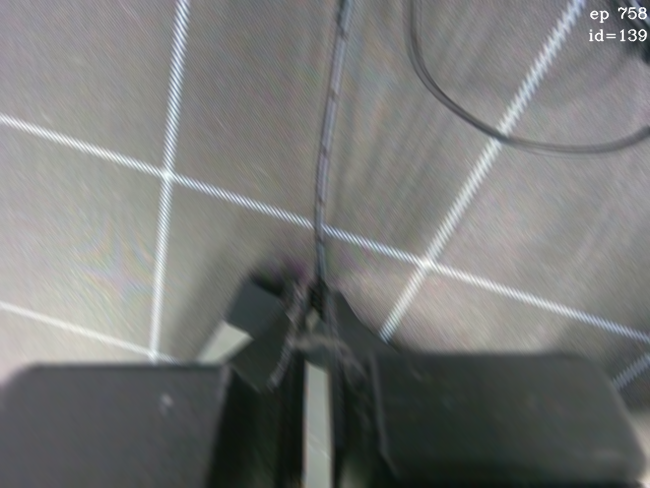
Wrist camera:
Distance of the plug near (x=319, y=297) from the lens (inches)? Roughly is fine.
The estimated depth of the plug near (x=319, y=297) from the camera is 5 inches.

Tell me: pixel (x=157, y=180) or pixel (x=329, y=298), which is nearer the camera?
When pixel (x=157, y=180) and pixel (x=329, y=298) are compared by distance to the camera, the closer is pixel (x=329, y=298).

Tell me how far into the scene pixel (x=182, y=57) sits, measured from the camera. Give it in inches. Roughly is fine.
From the lens, pixel (x=182, y=57) is about 5 inches away.

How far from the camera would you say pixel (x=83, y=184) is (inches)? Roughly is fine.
The camera depth at pixel (x=83, y=184) is 6 inches.

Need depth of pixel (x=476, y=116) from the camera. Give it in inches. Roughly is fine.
From the viewpoint of this photo, pixel (x=476, y=116) is 5 inches away.

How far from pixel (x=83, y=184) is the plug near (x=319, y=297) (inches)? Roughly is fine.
The real-world distance between the plug near (x=319, y=297) and pixel (x=83, y=184) is approximately 4 inches.

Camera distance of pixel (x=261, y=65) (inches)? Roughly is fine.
Pixel (x=261, y=65) has a depth from the camera of 5 inches.

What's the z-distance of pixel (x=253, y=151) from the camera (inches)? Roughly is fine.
Pixel (x=253, y=151) has a depth from the camera of 5 inches.

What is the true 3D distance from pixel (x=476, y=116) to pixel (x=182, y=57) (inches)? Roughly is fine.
The estimated distance from pixel (x=182, y=57) to pixel (x=476, y=116) is 4 inches.

